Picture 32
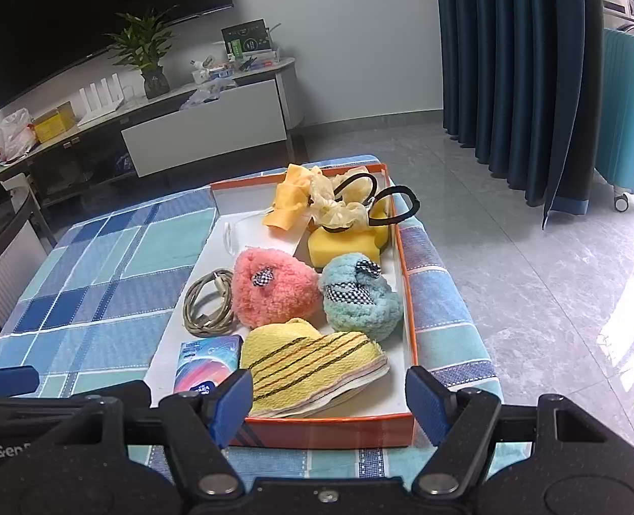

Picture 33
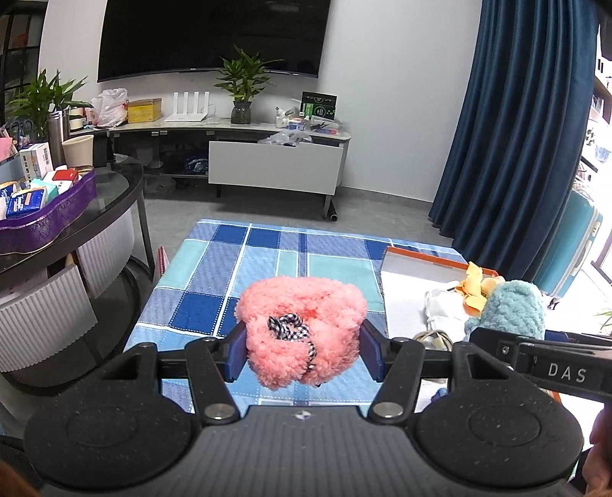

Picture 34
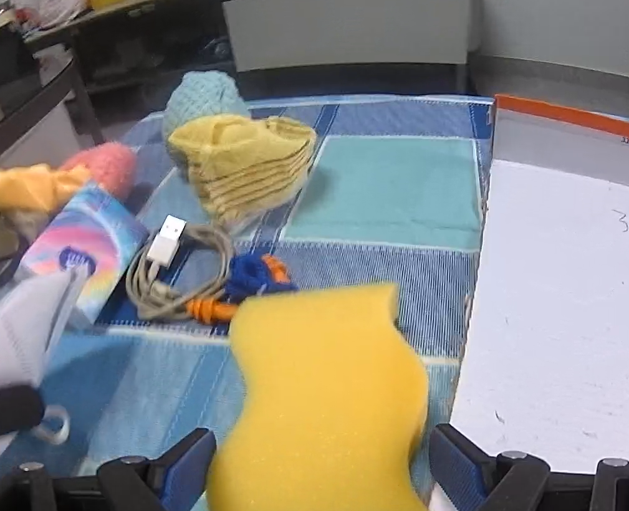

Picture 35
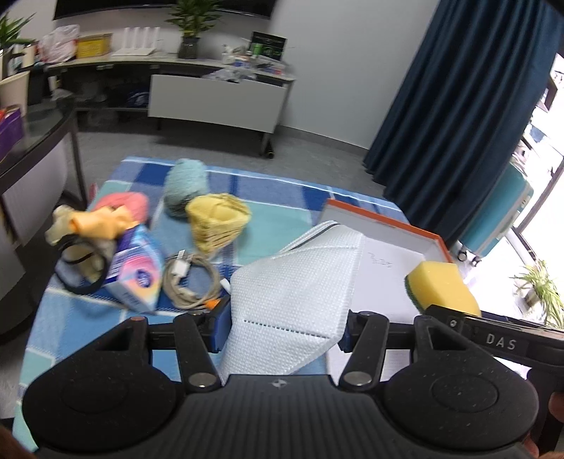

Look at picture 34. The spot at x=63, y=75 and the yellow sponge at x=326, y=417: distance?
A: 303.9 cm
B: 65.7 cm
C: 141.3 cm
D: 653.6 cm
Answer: B
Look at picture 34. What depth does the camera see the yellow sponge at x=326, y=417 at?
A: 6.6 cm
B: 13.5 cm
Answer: B
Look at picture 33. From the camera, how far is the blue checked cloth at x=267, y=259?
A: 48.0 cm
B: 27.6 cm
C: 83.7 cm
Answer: A
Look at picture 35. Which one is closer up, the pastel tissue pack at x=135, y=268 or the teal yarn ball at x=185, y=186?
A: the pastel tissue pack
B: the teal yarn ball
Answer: A
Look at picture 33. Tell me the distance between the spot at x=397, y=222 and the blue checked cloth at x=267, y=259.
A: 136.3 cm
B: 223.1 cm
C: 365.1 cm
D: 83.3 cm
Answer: A
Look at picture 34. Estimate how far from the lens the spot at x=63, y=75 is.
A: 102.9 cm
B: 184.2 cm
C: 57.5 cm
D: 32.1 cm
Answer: C
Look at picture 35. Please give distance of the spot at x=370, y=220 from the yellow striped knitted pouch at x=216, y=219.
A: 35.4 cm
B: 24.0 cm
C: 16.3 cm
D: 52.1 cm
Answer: B
